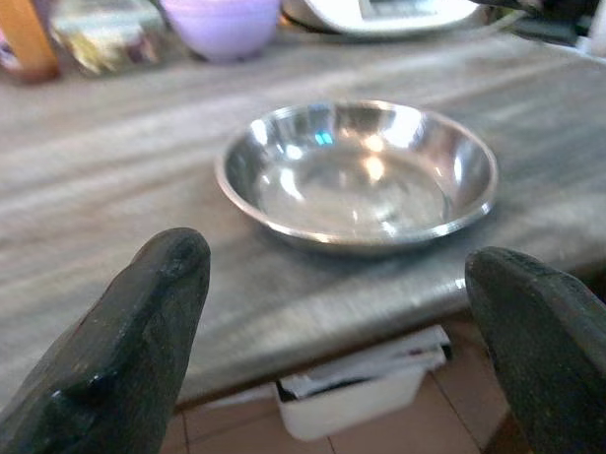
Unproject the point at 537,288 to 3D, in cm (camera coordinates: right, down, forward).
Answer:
(4.4, 1.1, 7.4)

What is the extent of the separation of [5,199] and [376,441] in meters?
0.800

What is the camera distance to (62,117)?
36.6 centimetres

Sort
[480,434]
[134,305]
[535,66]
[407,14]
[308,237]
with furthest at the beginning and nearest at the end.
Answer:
[480,434]
[407,14]
[535,66]
[308,237]
[134,305]

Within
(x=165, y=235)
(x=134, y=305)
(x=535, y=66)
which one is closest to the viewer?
(x=134, y=305)

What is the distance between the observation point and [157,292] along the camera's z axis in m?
0.071

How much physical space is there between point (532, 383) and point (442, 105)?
12.16 inches

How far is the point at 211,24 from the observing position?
433 mm

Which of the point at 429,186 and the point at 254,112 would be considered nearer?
the point at 429,186

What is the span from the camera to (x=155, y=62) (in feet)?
1.551

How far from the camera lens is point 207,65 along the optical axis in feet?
1.513

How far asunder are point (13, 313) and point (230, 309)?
100mm

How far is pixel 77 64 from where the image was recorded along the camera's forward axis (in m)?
0.440

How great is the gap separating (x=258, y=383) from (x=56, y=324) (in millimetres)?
95

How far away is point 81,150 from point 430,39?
414mm

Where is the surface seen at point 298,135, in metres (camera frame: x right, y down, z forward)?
(-0.003, -0.066, 0.292)

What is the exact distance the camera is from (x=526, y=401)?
0.074 metres

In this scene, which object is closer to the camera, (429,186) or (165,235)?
(165,235)

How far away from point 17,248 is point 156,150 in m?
0.117

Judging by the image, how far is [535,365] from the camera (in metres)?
0.072

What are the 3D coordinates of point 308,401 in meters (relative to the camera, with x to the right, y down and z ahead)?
(0.010, 0.293, 0.672)

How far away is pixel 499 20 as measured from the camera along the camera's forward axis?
21.79 inches
